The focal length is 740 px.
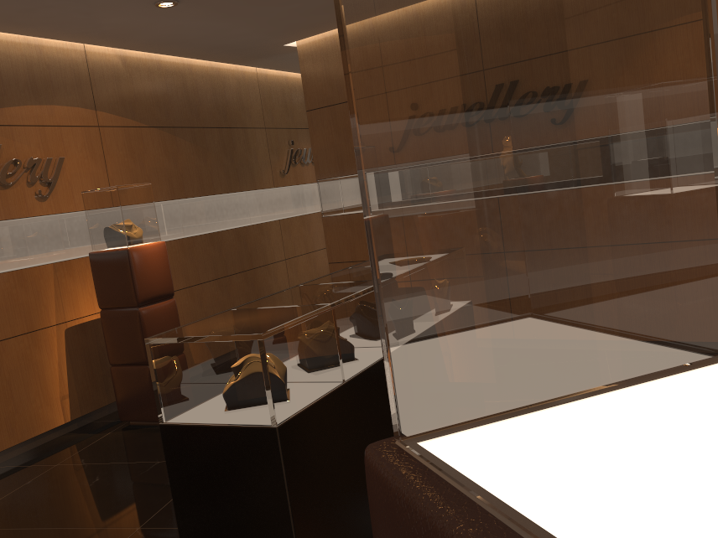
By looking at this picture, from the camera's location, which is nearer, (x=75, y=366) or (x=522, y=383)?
(x=522, y=383)

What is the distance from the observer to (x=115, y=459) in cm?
544

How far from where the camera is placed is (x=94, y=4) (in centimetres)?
550

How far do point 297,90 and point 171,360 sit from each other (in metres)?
7.54

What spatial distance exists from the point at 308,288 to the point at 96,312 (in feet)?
11.0

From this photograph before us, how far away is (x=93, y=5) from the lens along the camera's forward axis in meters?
5.52

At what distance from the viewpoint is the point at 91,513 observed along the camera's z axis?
14.7ft

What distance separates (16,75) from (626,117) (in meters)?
6.64

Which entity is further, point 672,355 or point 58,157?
point 58,157

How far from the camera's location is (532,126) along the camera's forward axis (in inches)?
15.2

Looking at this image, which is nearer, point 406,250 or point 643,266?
point 643,266

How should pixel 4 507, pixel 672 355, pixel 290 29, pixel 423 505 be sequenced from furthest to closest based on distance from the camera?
1. pixel 290 29
2. pixel 4 507
3. pixel 423 505
4. pixel 672 355

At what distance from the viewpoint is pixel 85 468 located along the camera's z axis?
5.34 m

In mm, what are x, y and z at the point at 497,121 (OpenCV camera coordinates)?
(77, -82, 417)

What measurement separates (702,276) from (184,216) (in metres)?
7.80

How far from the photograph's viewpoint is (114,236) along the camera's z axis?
238 inches

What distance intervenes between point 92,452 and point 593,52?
597 centimetres

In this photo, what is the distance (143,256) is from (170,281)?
0.38m

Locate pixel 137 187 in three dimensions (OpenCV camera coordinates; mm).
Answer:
(-1824, -674, 6149)

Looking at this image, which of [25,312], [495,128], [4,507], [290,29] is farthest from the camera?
[290,29]

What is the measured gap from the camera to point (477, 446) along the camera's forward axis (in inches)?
20.1

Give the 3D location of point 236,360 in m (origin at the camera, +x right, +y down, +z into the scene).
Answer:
(-0.49, 0.36, 2.93)

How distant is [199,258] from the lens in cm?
797
